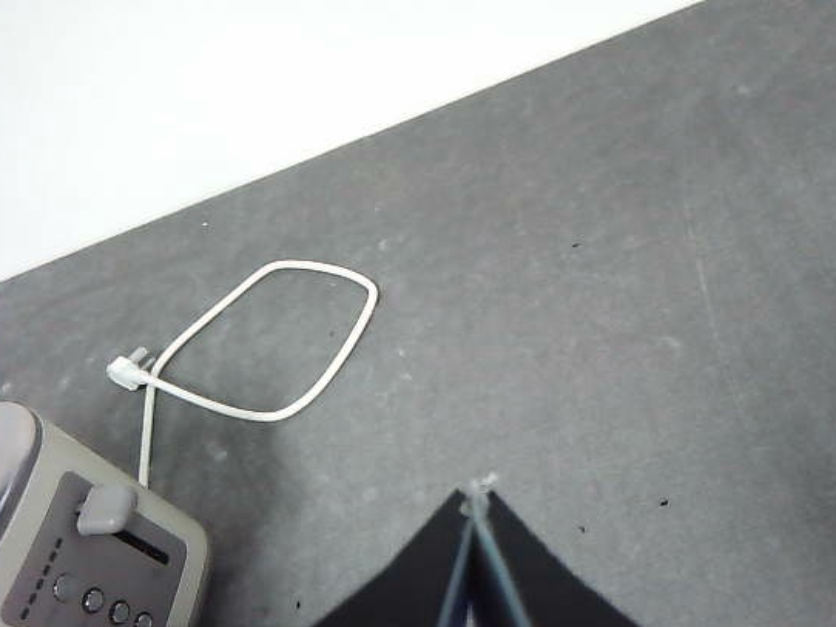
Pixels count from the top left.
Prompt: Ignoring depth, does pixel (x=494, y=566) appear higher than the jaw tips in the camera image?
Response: No.

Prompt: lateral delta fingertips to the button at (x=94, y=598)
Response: Just about 8.3 inches to the left.

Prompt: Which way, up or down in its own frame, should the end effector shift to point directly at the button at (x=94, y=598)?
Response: It's down.

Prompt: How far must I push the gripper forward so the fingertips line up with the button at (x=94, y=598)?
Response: 7.6 inches from the fingertips.

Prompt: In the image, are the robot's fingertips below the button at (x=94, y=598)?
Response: No.

